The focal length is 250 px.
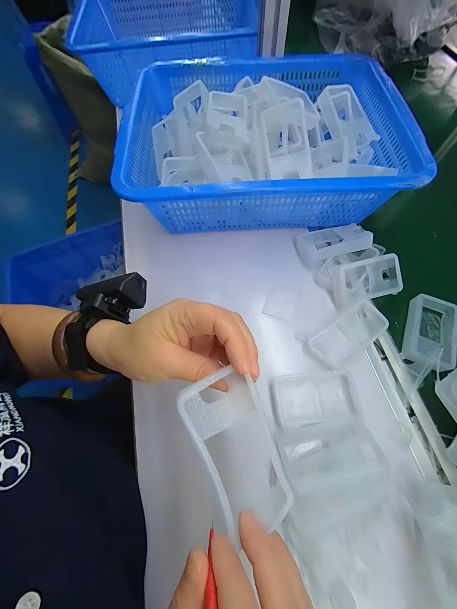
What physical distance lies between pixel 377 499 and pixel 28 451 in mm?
287

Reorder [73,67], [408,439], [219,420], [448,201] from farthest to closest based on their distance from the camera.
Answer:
[73,67] → [448,201] → [408,439] → [219,420]

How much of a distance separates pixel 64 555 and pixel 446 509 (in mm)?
296

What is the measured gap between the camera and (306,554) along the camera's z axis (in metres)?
0.23

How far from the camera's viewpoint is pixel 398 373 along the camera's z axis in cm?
31.1

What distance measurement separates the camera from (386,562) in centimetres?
22.7

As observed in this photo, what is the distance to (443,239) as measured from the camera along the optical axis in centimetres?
94.6

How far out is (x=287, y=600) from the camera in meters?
0.12

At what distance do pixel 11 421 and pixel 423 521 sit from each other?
33.6 centimetres

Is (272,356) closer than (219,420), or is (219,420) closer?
(219,420)

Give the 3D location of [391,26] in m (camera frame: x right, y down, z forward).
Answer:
(0.383, -0.651, 0.578)

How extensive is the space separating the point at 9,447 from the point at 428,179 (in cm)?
45.0

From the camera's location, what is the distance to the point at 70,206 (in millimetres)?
1531

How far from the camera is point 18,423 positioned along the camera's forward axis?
163mm

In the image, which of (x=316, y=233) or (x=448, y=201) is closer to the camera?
(x=316, y=233)

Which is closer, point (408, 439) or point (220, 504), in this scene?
point (220, 504)

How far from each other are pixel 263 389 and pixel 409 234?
1092mm

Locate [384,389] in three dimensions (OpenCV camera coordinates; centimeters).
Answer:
(19.3, 10.4, 30.5)

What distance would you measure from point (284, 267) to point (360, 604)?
0.37m

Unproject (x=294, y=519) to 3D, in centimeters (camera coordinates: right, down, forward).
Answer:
(6.0, 19.6, 22.6)

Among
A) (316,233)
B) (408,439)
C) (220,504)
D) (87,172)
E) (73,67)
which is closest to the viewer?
(220,504)

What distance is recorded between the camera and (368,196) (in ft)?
1.06

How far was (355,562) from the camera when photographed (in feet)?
0.75
